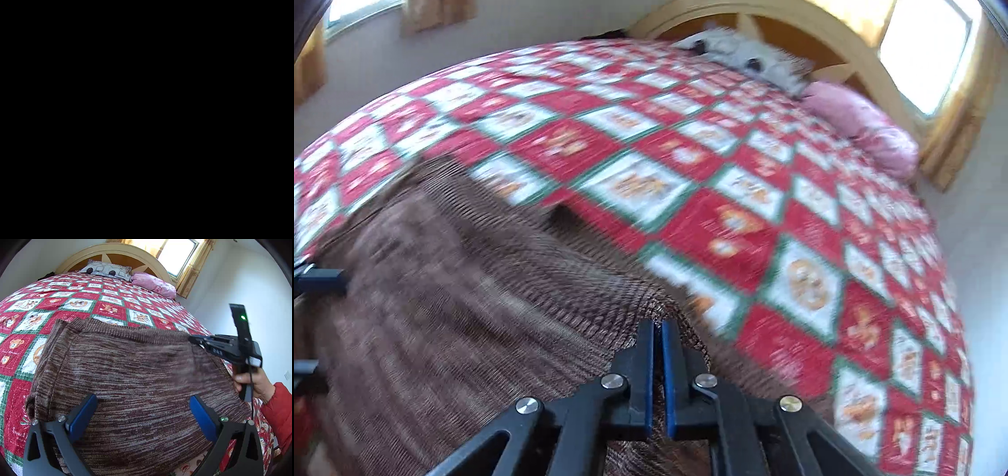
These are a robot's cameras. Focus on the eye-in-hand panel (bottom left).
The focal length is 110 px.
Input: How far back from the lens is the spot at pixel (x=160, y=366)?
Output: That's 19 cm.
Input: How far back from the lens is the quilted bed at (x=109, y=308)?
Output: That's 28 cm.
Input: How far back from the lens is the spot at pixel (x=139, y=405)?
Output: That's 12 cm.
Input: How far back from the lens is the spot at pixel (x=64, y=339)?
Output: That's 13 cm.
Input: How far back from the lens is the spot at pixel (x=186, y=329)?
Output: That's 44 cm.
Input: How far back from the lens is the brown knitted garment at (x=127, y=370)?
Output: That's 15 cm.
